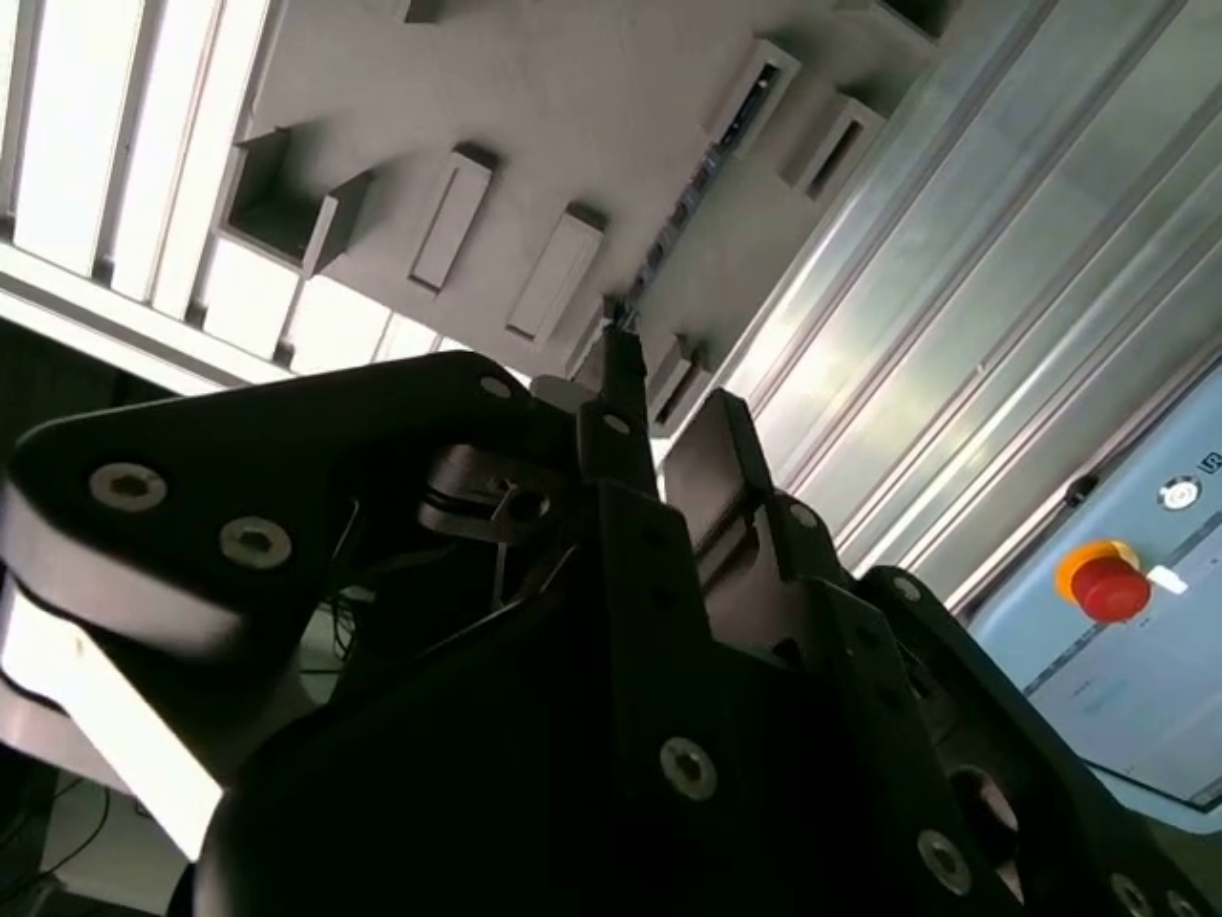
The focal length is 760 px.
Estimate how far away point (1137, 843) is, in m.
0.09
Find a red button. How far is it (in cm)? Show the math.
Pixel: (1110, 591)
Endpoints: (1084, 564), (1135, 615)
Span in the image = √((1135 − 1084)² + (615 − 564)²) = 72 px
Physical span ≈ 3.0 cm
Depth = focal length × physical span / span in the image = 760 × 3.0 / 72 = 31.7 cm
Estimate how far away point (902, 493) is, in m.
0.37
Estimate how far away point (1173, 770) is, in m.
0.42
